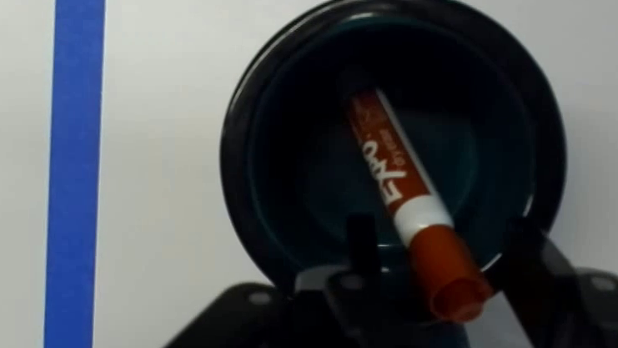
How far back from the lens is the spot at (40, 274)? Roughly 11.3 in.
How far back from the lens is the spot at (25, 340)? Roughly 11.4 in.
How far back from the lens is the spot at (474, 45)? Roughly 6.9 in.
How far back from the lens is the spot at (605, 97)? Roughly 10.2 in.
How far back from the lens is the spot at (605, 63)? Roughly 10.1 in.
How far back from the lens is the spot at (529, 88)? Roughly 6.9 in.
